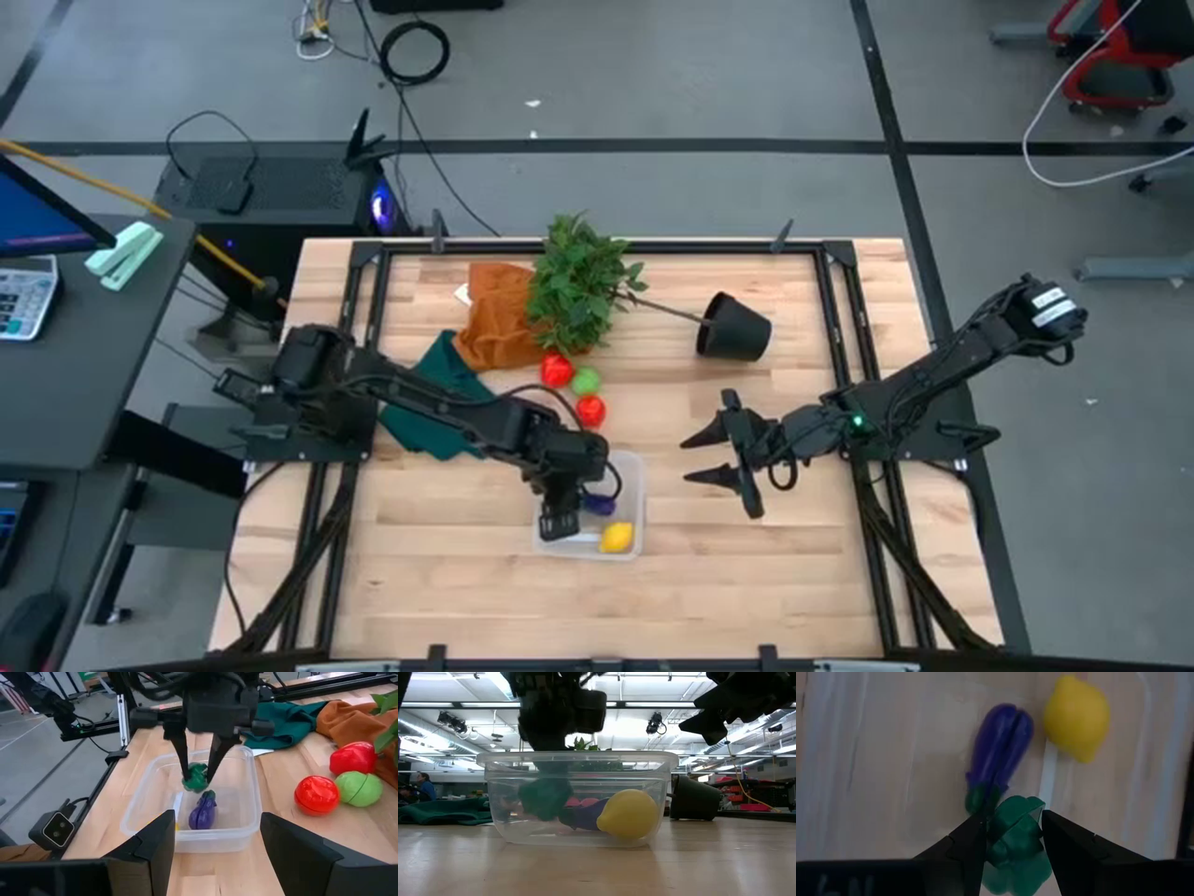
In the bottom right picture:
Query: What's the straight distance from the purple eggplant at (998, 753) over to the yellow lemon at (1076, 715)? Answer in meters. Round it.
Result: 0.06 m.
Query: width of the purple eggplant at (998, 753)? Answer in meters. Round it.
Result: 0.03 m.
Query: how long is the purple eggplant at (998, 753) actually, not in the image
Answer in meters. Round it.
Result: 0.07 m.
